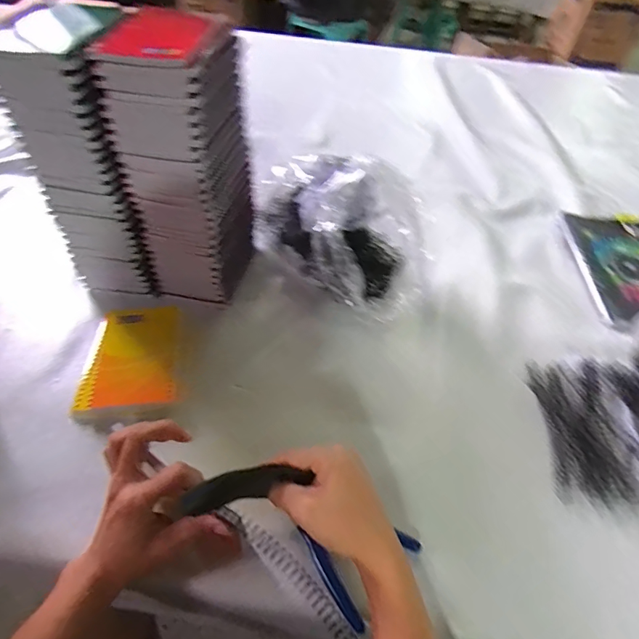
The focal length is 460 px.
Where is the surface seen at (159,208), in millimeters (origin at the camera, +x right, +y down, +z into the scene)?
(-167, -116, 478)

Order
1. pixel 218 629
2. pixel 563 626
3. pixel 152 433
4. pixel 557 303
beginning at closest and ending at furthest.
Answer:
pixel 152 433, pixel 563 626, pixel 557 303, pixel 218 629

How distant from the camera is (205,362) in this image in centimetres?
50.9

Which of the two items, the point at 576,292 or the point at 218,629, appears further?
the point at 218,629

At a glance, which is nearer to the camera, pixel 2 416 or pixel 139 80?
pixel 139 80

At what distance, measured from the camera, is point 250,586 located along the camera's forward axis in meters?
0.40

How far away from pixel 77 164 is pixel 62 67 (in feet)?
0.32

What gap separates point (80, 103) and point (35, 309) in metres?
0.27

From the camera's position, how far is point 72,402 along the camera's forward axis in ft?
1.54

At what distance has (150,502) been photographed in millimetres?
340

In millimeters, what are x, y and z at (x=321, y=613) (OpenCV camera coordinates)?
(2, 258, 404)

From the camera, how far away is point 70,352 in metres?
0.52

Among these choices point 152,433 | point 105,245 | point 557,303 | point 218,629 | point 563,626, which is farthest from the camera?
point 218,629

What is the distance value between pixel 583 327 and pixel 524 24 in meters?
2.34

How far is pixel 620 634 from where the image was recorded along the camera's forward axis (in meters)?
0.38

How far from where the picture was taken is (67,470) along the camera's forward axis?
430mm

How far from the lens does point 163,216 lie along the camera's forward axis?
19.20 inches

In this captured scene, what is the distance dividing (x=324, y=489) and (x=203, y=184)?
30.5cm

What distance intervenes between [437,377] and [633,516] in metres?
0.22

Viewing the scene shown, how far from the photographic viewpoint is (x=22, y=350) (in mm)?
523

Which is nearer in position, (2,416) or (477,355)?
(2,416)

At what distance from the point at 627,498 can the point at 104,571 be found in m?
0.46

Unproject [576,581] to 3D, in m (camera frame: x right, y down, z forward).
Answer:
(0.228, 0.233, 0.407)
